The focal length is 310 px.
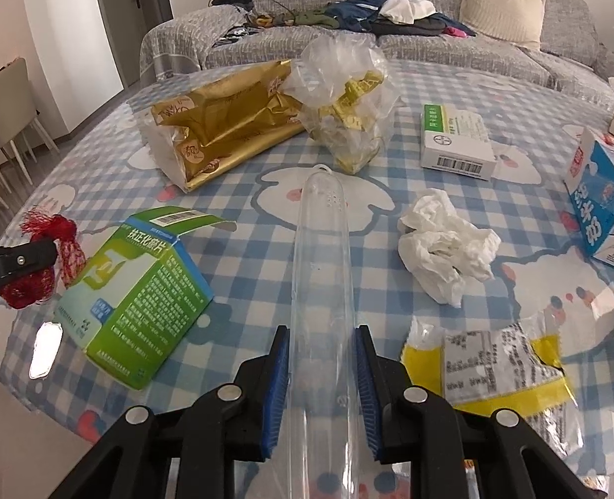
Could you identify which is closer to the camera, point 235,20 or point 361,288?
point 361,288

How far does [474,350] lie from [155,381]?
0.161 m

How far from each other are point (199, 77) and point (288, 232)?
0.482 meters

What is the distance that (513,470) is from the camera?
0.039 m

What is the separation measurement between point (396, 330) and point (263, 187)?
149 millimetres

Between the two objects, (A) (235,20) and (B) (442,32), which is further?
(A) (235,20)

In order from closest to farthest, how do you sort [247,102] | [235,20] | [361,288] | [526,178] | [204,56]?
1. [361,288]
2. [526,178]
3. [247,102]
4. [204,56]
5. [235,20]

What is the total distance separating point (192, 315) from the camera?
160 mm

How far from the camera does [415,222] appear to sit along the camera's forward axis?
16.1 cm

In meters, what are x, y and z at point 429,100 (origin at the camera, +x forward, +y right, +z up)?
(0.330, 0.150, 0.188)

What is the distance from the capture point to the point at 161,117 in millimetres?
216

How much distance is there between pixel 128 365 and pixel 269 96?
270mm

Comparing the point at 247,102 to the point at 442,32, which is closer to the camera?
the point at 247,102

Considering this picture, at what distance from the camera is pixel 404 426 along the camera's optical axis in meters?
0.063

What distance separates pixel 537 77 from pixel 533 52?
352 mm

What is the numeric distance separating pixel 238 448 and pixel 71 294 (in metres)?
0.128

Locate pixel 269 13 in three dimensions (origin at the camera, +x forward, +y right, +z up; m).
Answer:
(1.195, -0.205, 1.181)

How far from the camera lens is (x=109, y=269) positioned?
133 millimetres

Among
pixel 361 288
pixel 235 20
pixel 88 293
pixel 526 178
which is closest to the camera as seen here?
pixel 88 293

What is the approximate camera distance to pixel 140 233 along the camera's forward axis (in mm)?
147

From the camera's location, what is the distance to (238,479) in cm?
10.7

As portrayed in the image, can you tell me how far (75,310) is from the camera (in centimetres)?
11.8

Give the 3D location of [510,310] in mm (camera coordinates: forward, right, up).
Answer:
(145, 116, -34)
